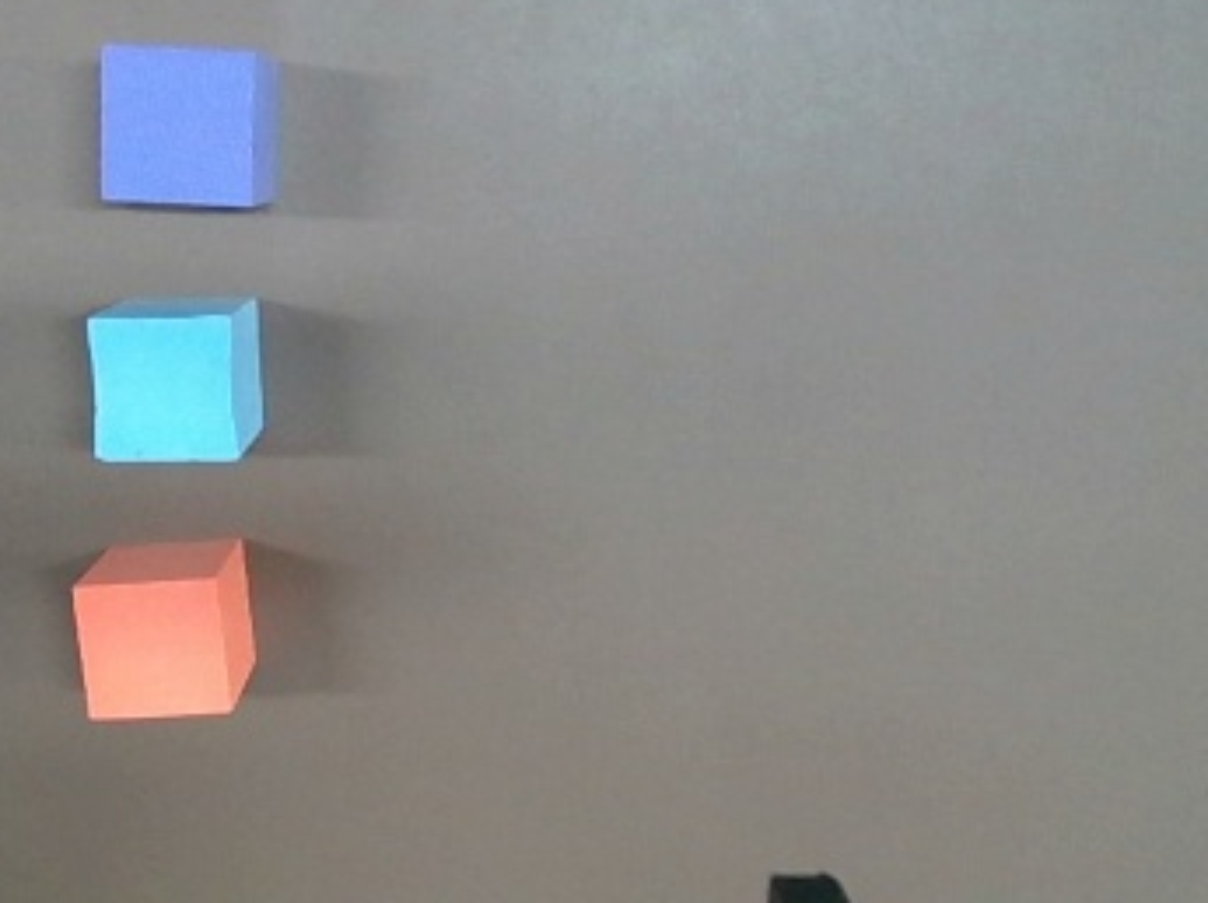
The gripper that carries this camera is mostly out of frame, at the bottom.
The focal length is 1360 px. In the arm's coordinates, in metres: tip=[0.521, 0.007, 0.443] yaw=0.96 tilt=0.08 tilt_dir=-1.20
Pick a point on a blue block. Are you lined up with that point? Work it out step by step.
Blue block: at (190, 113)
Where the gripper would land: (472, 356)
Error right in the image: about -0.106 m
Error up in the image: about 0.105 m
Image right, in the arm's axes = (cos(yaw), sin(yaw)) = (cos(0.96), sin(0.96)) = (0.574, 0.819)
Image up, in the arm's axes = (-sin(yaw), cos(yaw)) = (-0.819, 0.574)
Move = error right * image right + error up * image up = -0.106 * (0.574, 0.819) + 0.105 * (-0.819, 0.574) = (-0.147, -0.027) m
Goal = tip + move = (0.521, 0.007) + (-0.147, -0.027) = (0.374, -0.020) m
Distance to move = sqrt((-0.147)^2 + (-0.027)^2) = 0.149 m
Lined up (within 0.02 m)? 0.149 >= 0.02, so no
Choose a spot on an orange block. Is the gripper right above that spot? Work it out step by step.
Orange block: at (166, 638)
Where the gripper would land: (472, 356)
Error right in the image: about -0.129 m
Error up in the image: about -0.111 m
Image right, in the arm's axes = (cos(yaw), sin(yaw)) = (cos(0.96), sin(0.96)) = (0.574, 0.819)
Image up, in the arm's axes = (-sin(yaw), cos(yaw)) = (-0.819, 0.574)
Move = error right * image right + error up * image up = -0.129 * (0.574, 0.819) + (-0.111) * (-0.819, 0.574) = (0.017, -0.169) m
Goal = tip + move = (0.521, 0.007) + (0.017, -0.169) = (0.538, -0.162) m
Distance to move = sqrt(0.017^2 + (-0.169)^2) = 0.170 m
Lined up (within 0.02 m)? 0.170 >= 0.02, so no
